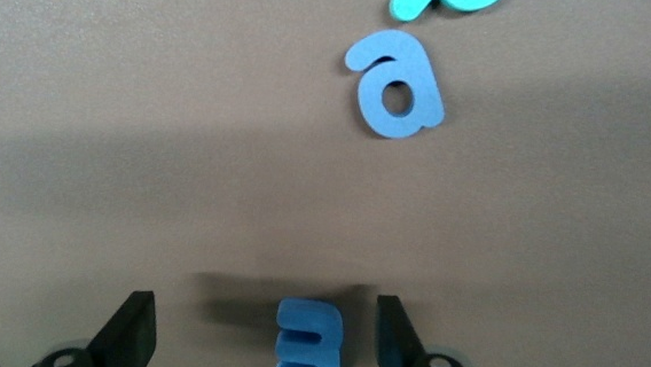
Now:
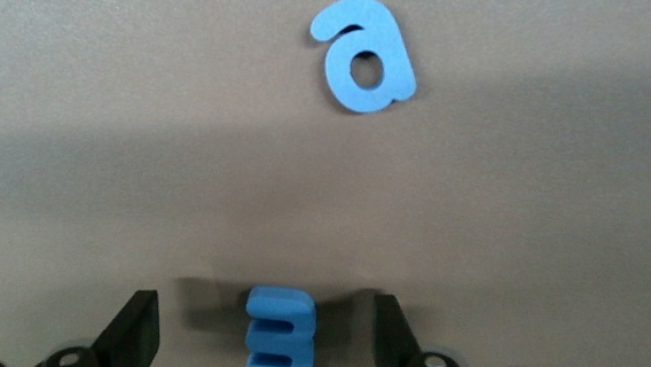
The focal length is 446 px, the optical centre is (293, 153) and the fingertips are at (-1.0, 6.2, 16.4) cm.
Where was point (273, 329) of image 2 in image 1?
[301, 340]
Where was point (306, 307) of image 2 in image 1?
[333, 320]
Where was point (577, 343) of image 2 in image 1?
[582, 347]
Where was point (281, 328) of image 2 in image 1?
[309, 339]
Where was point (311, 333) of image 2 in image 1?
[337, 344]
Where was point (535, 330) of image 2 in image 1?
[542, 334]
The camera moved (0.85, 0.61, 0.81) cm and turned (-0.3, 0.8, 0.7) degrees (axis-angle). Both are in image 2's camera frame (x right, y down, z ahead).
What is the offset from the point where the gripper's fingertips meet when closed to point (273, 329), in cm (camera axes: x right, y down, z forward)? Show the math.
Match in image 1: (301, 340)
Lens distortion: small
With the camera's turn undone = (301, 340) rotated by (0.3, -0.8, -0.7) degrees = (297, 337)
Disparity in x = 297 - 273 = 24 px
Pixels from centre = 297 - 293 = 4 px
Depth = (focal length * move right - pixels from centre * move ahead) / disparity = (446 * 0.85 - 4 * 0.81) / 24 = (379.1 - 3.24) / 24 = 375.86 / 24 = 15.7 cm
Right of the camera = (x - centre x) * depth / focal length = (273 - 293) * 15.7 / 446 = -0.7 cm
Down from the camera = (y - centre y) * depth / focal length = (329 - 153) * 15.7 / 446 = 6.2 cm
From the fingertips = (right, down, depth) - fingertips = (-0.7, 6.2, 15.7) - (-1.0, 6.2, 16.4) = (0.3, 0.0, -0.7) cm
Between the fingers? yes
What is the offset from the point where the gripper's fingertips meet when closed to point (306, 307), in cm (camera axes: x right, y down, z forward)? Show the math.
Match in image 1: (333, 320)
Lens distortion: small
With the camera's turn undone = (333, 320) rotated by (0.3, -0.8, -0.7) degrees = (329, 317)
Disparity in x = 329 - 306 = 23 px
Pixels from centre = 329 - 293 = 36 px
Depth = (focal length * move right - pixels from centre * move ahead) / disparity = (446 * 0.85 - 36 * 0.81) / 23 = (379.1 - 29.16) / 23 = 349.94 / 23 = 15.2 cm
Right of the camera = (x - centre x) * depth / focal length = (306 - 293) * 15.2 / 446 = 0.4 cm
Down from the camera = (y - centre y) * depth / focal length = (307 - 153) * 15.2 / 446 = 5.2 cm
From the fingertips = (right, down, depth) - fingertips = (0.4, 5.2, 15.2) - (-1.0, 6.2, 16.4) = (1.4, -1.0, -1.2) cm
Between the fingers? maybe
